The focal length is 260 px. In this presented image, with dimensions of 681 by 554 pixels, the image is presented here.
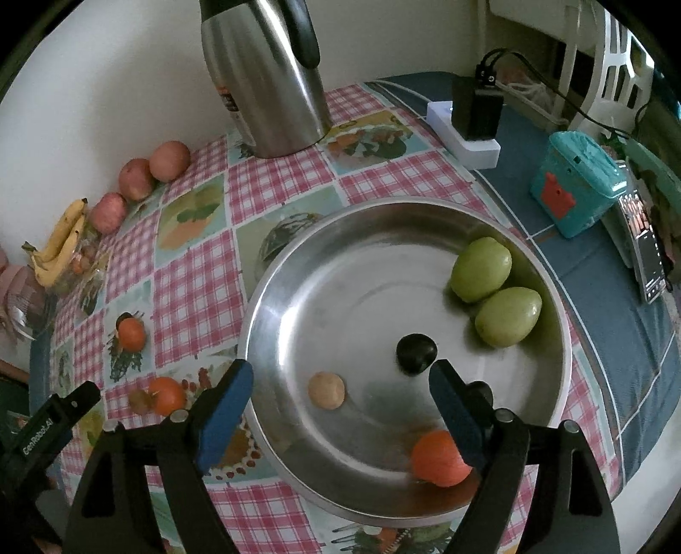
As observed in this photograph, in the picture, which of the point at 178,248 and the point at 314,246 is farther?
the point at 178,248

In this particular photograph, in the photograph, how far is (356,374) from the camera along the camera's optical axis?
18.1 centimetres

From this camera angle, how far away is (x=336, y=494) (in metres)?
0.13

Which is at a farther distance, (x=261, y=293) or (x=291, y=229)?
(x=291, y=229)

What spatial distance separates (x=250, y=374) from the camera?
0.10m

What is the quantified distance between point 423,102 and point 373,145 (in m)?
0.14

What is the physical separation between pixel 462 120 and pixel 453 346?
0.728 feet

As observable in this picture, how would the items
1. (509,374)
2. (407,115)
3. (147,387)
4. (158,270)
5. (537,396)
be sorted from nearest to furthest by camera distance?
(537,396), (509,374), (147,387), (158,270), (407,115)

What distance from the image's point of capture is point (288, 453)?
0.472 ft

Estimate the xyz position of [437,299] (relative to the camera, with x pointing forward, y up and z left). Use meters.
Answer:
(0.191, -0.005, -0.075)

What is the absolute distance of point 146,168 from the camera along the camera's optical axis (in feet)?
1.05

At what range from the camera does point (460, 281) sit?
17.0 centimetres

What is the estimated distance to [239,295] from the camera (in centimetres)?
22.6

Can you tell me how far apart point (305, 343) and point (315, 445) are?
0.252ft

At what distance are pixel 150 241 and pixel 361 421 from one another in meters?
0.34

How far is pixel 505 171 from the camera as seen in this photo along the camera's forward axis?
22.8 centimetres

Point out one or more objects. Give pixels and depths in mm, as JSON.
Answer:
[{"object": "glossy dark round fruit", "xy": [416, 354], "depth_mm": 158}, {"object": "steel bowl", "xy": [273, 298], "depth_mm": 190}]

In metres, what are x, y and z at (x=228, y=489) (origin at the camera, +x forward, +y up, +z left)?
(0.158, -0.164, 0.093)
